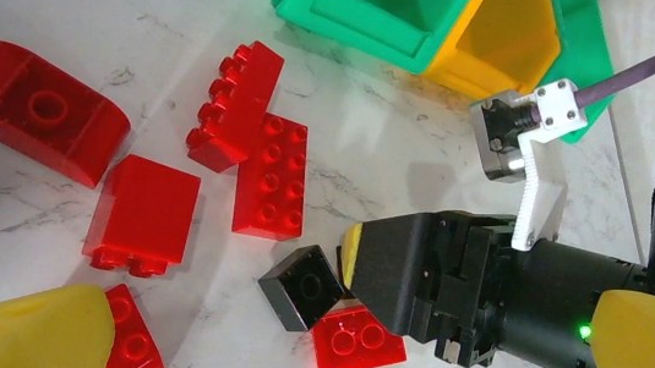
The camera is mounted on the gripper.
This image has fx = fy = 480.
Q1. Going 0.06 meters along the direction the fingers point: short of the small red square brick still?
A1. Yes.

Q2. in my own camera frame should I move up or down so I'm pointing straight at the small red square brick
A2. It's down.

